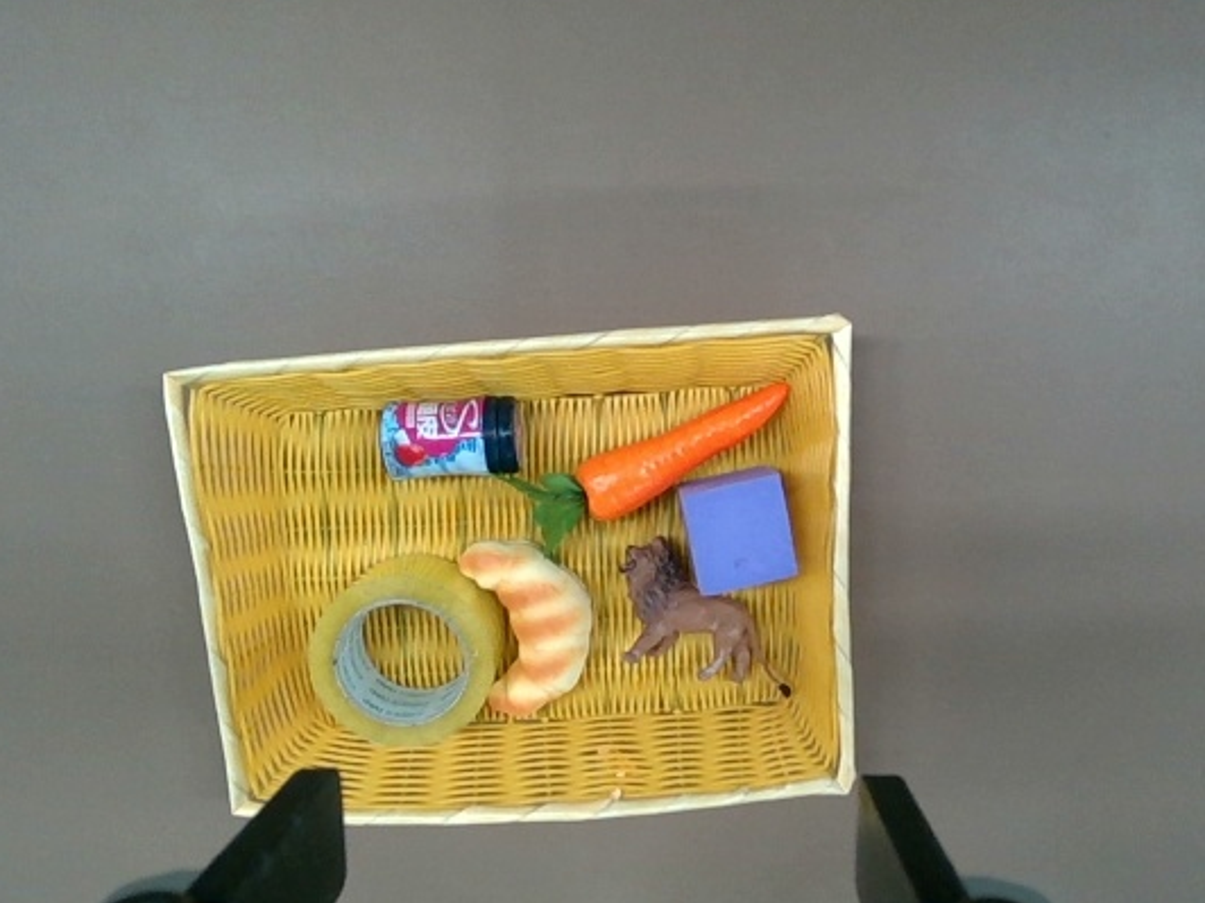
Q1. Taking max over x of the image's centre point and the tape, which would be picked, the centre or the object?
A1. The centre

Q2. If this image were shown on a transparent display and viewed from its back, is the tape to the right or left of the carrot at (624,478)?
A2. Right

